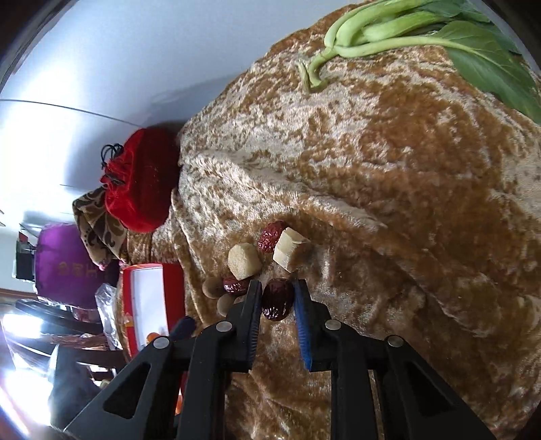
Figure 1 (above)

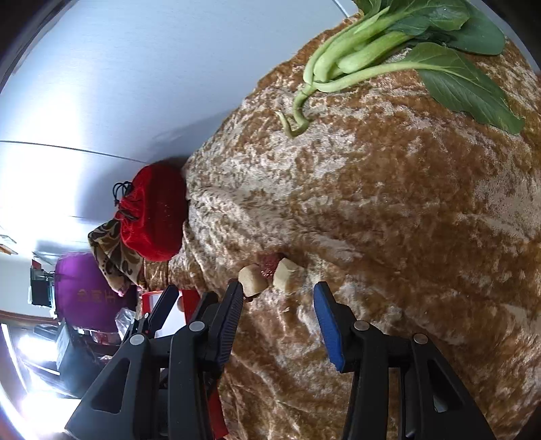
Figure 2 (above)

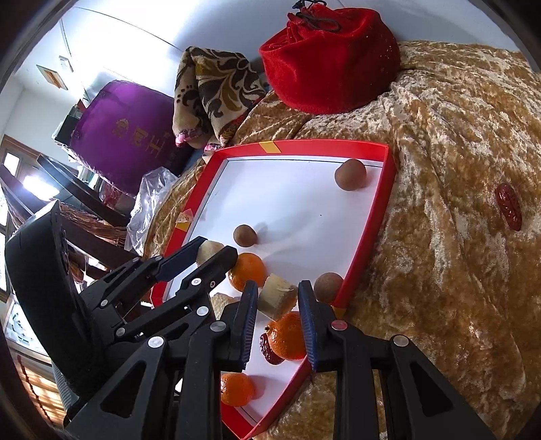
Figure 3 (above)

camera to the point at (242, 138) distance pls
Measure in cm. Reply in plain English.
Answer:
Looks like 29.0 cm.
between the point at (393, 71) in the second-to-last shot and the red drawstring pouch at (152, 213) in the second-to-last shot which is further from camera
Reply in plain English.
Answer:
It's the red drawstring pouch at (152, 213) in the second-to-last shot.
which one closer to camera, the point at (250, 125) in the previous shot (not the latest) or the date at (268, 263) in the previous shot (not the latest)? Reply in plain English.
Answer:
The date at (268, 263) in the previous shot (not the latest) is in front.
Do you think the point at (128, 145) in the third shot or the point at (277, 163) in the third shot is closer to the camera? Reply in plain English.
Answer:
That would be the point at (277, 163) in the third shot.
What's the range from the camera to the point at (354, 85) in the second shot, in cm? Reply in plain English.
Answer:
It's roughly 13.5 cm from the lens.
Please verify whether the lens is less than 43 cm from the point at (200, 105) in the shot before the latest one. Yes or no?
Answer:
Yes.
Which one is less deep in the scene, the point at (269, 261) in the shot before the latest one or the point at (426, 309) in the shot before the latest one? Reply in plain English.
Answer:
Should be the point at (426, 309) in the shot before the latest one.
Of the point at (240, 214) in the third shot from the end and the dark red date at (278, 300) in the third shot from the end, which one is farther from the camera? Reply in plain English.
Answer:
The point at (240, 214) in the third shot from the end, by depth.
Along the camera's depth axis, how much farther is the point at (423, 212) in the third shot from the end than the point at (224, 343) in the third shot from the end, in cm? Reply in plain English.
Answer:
About 2.0 cm.
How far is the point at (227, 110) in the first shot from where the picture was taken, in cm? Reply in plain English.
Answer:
About 20.5 cm.
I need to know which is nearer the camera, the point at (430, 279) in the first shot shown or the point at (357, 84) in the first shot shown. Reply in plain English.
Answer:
The point at (430, 279) in the first shot shown, it seems.
